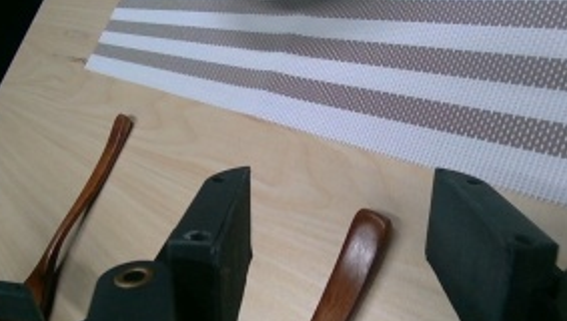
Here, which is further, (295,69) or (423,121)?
(295,69)

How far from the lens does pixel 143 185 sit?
0.272 meters

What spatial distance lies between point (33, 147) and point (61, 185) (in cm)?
8.5

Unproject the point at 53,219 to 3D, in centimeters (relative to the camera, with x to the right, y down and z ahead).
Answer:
(-17.2, 4.4, 32.9)

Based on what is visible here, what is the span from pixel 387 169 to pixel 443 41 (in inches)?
2.27

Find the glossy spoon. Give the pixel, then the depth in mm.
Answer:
(341,297), 159 mm

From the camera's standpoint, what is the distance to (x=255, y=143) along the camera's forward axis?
0.224m

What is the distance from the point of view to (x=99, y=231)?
285 millimetres

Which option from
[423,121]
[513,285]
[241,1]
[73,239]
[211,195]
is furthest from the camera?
[73,239]

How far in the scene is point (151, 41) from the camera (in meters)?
0.328

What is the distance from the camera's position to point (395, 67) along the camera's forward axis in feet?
0.612

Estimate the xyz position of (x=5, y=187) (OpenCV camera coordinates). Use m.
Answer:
(-0.255, 0.025, 0.405)

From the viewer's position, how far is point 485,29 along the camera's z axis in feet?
0.547

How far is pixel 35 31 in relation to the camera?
505 mm

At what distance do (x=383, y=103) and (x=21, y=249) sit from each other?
1.013 ft

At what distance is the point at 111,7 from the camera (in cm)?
39.5

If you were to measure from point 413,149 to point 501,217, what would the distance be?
0.312ft

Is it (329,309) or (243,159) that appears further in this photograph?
(243,159)
